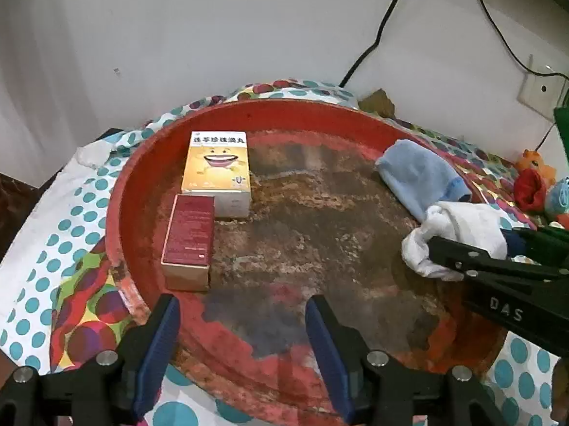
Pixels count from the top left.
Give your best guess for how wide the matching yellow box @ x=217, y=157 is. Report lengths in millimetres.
50 mm

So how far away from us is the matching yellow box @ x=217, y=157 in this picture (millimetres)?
240 mm

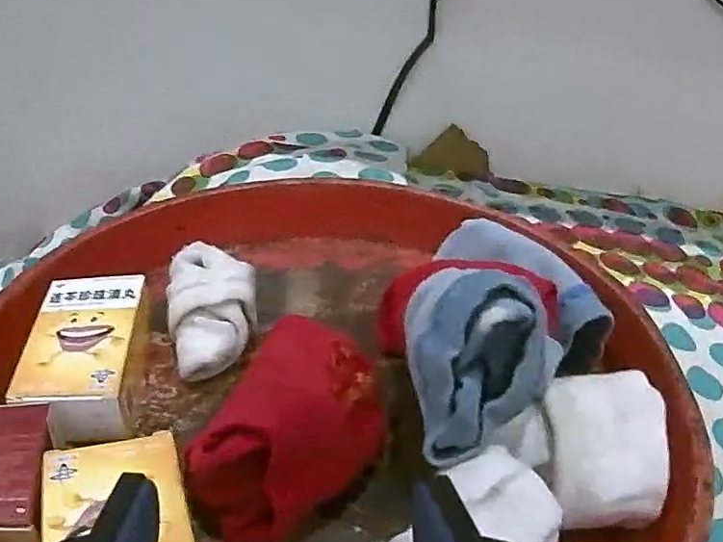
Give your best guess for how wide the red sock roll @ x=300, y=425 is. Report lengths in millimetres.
51 mm

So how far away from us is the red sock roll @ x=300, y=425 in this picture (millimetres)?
188 mm

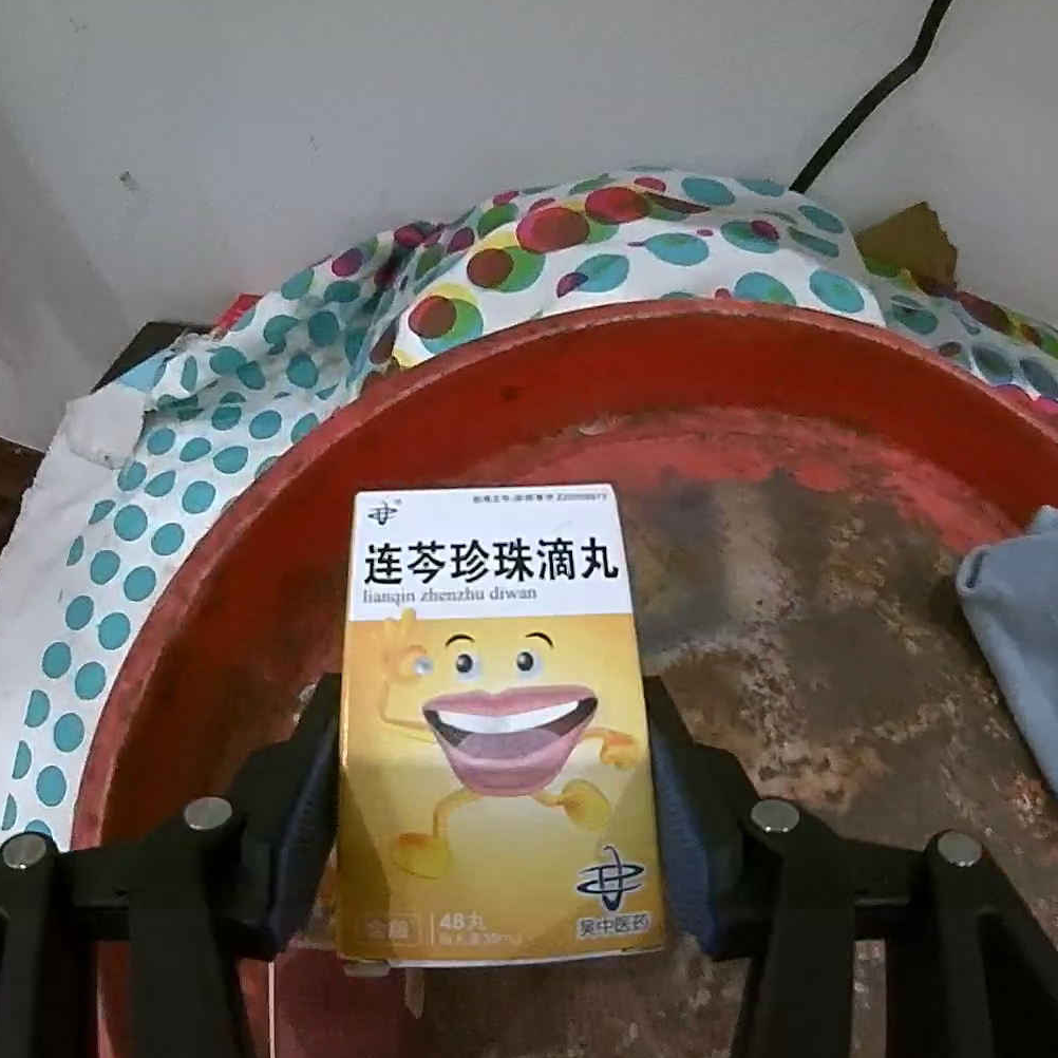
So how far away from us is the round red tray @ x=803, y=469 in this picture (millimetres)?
194 mm

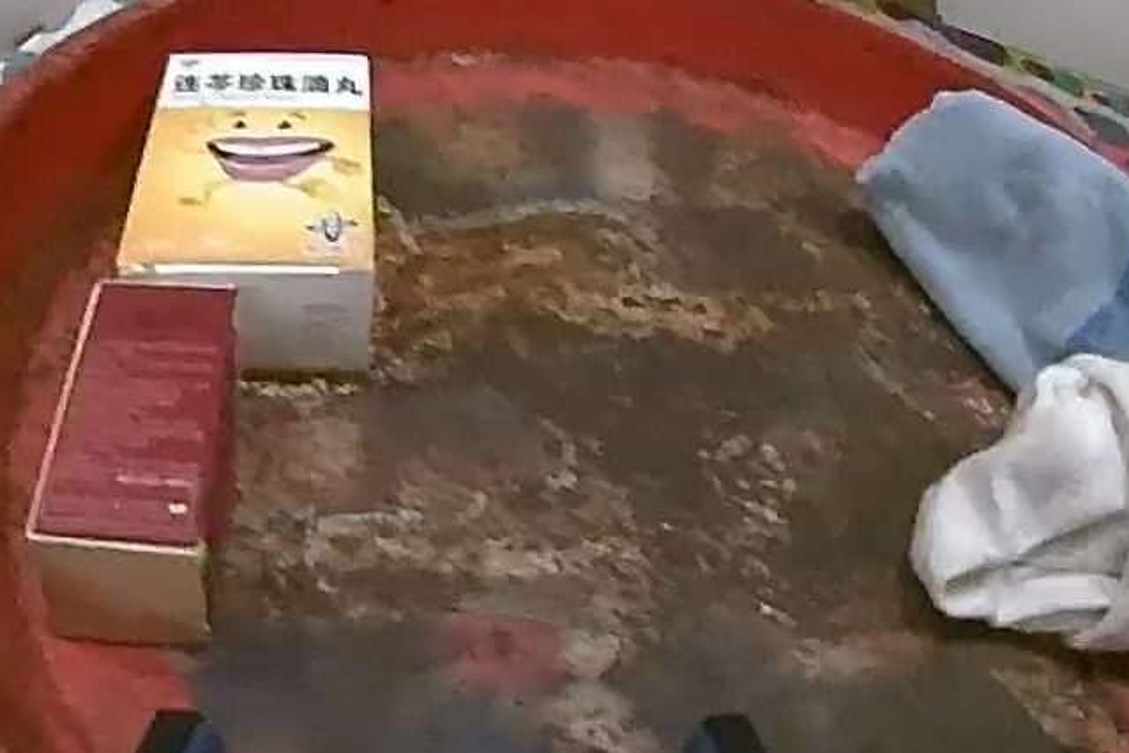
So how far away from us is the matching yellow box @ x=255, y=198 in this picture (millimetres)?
216 mm

